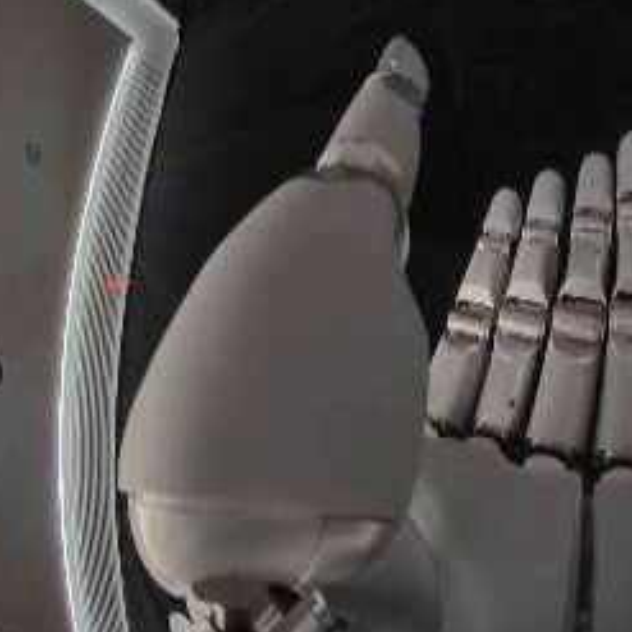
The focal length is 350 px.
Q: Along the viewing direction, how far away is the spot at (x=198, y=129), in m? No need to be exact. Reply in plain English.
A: From the lens, the spot at (x=198, y=129) is about 1.06 m away.
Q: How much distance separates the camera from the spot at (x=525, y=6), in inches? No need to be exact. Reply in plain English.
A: From where the picture was taken, the spot at (x=525, y=6) is about 18 in away.
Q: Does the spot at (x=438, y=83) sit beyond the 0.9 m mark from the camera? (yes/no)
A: no
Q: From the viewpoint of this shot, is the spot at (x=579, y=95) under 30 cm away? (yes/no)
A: no
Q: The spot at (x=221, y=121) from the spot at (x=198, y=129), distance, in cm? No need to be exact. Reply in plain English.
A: The 3D distance between the spot at (x=221, y=121) and the spot at (x=198, y=129) comes to 13 cm.
